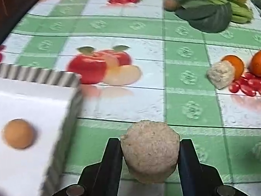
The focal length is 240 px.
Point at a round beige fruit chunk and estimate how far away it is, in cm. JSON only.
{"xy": [150, 155], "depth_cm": 10.7}
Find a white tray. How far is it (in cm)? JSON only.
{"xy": [3, 72], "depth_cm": 21.5}
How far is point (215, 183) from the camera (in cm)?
8.6
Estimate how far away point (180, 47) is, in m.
0.318
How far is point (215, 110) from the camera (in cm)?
24.4
